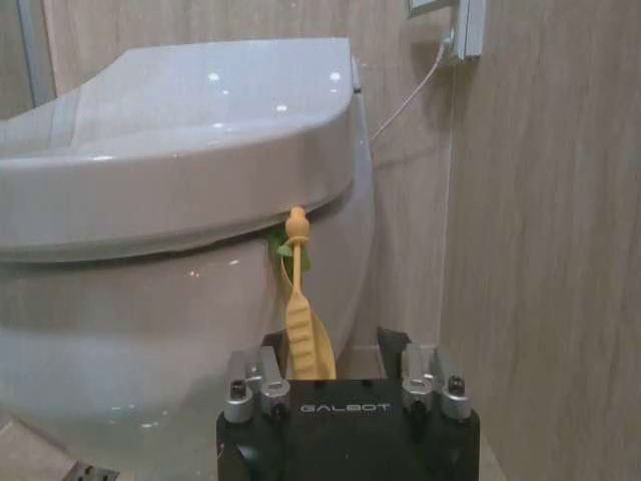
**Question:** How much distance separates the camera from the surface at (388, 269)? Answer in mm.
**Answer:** 820 mm.

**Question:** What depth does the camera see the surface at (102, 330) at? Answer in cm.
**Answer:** 18 cm.

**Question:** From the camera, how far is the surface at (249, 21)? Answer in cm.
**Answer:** 76 cm.

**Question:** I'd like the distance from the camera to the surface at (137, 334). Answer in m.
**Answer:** 0.18 m.

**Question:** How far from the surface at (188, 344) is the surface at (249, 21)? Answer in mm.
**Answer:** 721 mm.

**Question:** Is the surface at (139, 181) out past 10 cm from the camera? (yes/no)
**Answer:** Yes.

